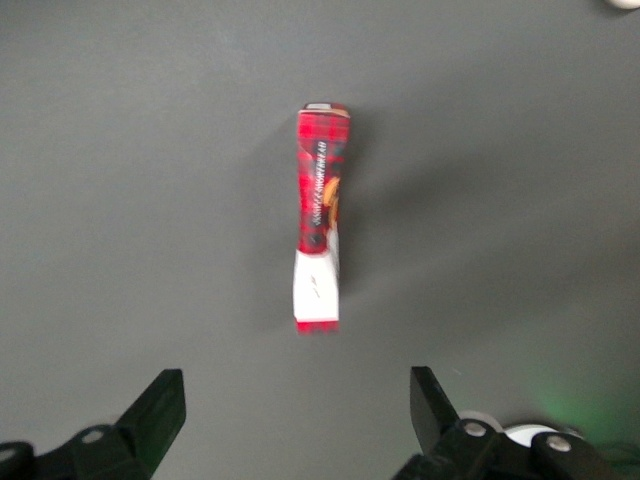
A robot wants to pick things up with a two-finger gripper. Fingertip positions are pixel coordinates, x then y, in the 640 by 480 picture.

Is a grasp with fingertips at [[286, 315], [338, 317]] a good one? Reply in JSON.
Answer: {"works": false, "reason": "off_balance"}

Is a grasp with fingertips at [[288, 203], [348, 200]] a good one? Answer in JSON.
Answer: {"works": true}

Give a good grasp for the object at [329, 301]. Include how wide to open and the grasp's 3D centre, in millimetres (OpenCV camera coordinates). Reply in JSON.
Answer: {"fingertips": [[289, 218], [345, 220]], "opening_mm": 52, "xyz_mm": [-5, -24, 364]}

